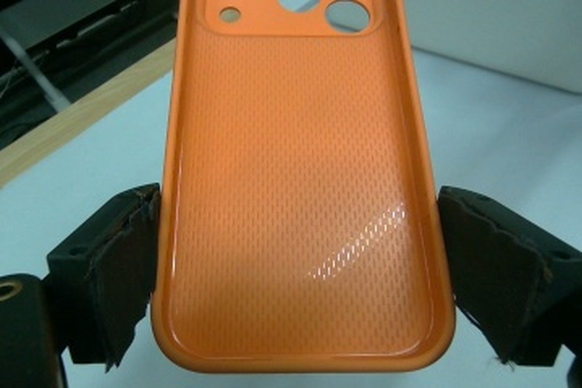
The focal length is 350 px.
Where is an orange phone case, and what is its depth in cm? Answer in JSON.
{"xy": [298, 201], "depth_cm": 9.7}
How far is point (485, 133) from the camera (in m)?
0.271
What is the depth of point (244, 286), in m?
0.090
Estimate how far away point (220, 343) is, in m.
0.085
